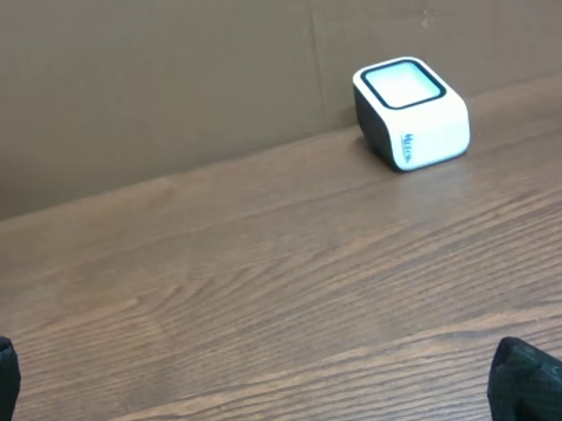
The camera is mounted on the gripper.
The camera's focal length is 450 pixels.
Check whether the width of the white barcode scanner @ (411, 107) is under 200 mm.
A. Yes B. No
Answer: A.
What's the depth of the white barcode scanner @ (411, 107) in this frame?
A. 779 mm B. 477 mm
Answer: B.
